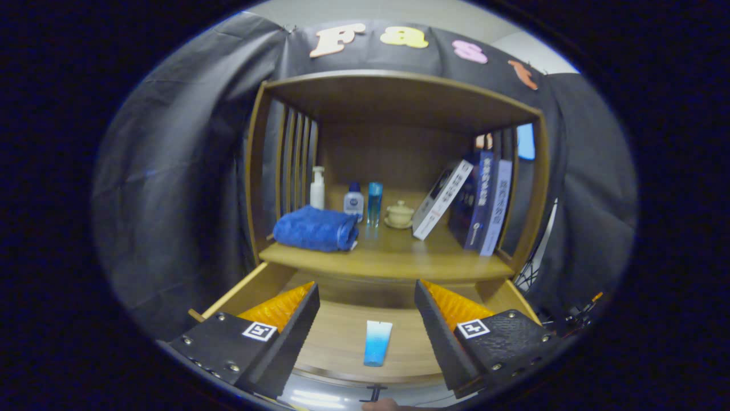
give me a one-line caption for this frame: A two-jawed gripper faces a wooden shelf holding toiletries, books and a few household items.
Estimate the distance from the camera to the spot near <398, 226>. That's 52 cm.
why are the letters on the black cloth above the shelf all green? They aren't all green; they're in different colours, including yellow and pink.
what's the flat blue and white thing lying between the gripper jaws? a squeeze tube
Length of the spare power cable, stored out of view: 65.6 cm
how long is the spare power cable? The spare power cable is 65.6 cm long.
